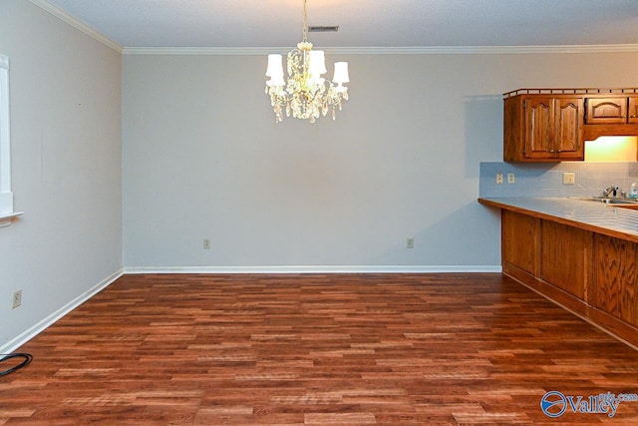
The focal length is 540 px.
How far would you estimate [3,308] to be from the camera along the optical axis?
340cm

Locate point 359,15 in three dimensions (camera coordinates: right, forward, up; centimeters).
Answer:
(33, 439, 160)

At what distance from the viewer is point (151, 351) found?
11.4ft

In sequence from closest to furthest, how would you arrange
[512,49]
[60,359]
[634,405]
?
[634,405]
[60,359]
[512,49]

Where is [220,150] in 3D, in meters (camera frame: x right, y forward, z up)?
(-1.04, 5.74, 0.67)

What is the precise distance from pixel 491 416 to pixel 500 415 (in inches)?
1.9

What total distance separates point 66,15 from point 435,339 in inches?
146

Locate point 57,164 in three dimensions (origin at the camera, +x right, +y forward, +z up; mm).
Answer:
(-2002, 4129, 374)

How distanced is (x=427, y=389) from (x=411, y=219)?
3097 mm

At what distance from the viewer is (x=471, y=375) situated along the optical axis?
10.1 feet

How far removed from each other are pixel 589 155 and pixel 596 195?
428 millimetres

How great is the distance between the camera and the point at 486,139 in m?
5.77

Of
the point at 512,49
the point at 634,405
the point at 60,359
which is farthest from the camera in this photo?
the point at 512,49

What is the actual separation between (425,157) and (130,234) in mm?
3268

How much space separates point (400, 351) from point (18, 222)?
2646 millimetres

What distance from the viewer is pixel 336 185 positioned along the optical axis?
5.79 metres

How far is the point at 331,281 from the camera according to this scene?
5.44 meters

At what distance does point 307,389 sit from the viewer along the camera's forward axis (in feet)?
9.47

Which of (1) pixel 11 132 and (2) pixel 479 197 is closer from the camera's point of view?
(1) pixel 11 132

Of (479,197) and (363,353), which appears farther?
(479,197)

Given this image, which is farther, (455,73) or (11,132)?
(455,73)

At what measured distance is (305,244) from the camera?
5836mm

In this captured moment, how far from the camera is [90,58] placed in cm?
479
